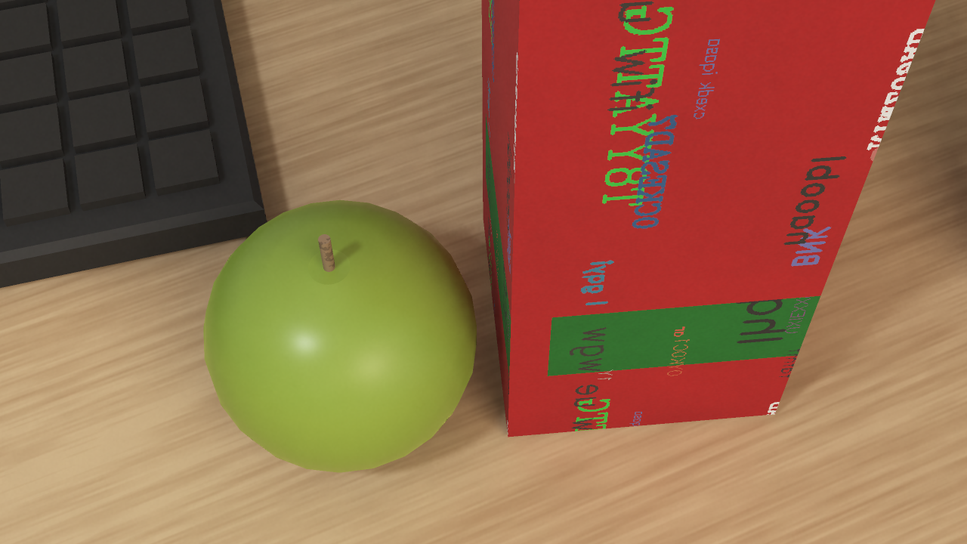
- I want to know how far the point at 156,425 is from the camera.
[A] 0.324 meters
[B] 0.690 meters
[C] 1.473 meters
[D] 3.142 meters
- A
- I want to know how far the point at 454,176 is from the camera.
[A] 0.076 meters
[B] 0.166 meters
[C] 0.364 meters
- C
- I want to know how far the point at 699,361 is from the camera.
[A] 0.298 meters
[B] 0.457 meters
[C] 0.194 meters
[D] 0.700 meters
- A
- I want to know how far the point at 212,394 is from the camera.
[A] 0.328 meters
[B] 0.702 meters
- A
